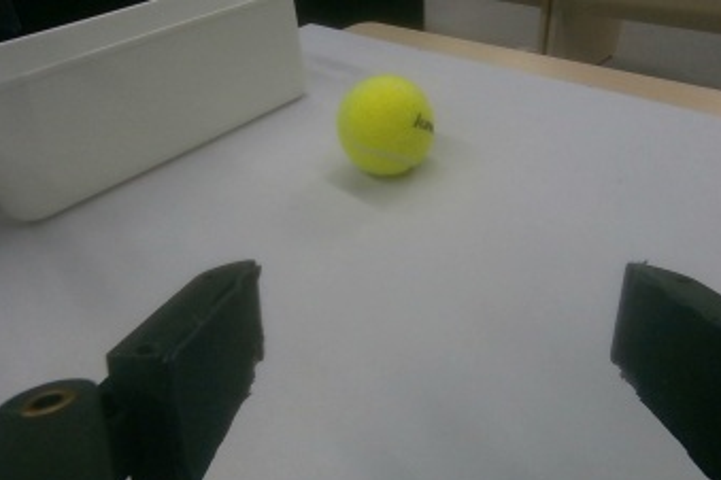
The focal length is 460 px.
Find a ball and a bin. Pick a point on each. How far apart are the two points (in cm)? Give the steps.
Ball: at (386, 124), depth ≈ 29.1 cm
Bin: at (126, 100), depth ≈ 33.3 cm
Difference in the image plane ≈ 19.1 cm
Depth difference = 33.3 − 29.1 = 4.2 cm
Distance = √(difference in the image plane² + depth difference²) = √(19.1² + 4.2²) = 19.6 cm
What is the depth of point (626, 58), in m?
2.026
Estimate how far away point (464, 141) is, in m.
0.361
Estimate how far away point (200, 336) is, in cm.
6.9
